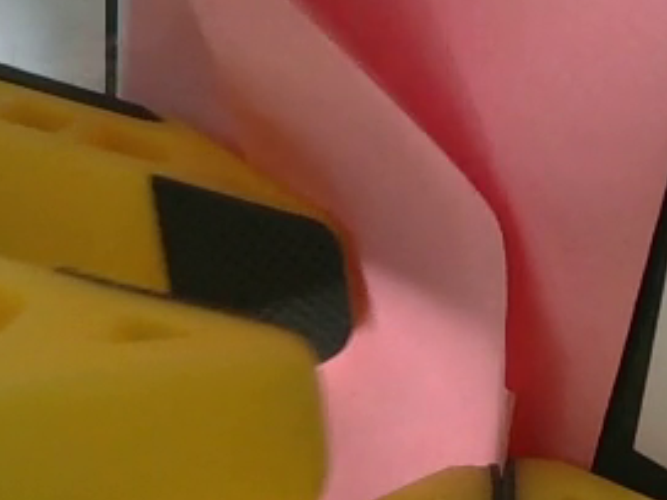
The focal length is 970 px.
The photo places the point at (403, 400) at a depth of 10.8 centimetres.
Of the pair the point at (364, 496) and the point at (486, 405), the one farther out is the point at (364, 496).
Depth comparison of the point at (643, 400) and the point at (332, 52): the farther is the point at (332, 52).
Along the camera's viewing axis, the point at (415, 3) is 9.4 centimetres out.
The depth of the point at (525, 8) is 8.3 centimetres.
